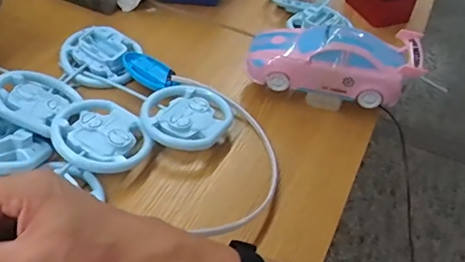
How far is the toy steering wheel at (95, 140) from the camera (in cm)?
49.7
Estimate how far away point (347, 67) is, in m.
0.535
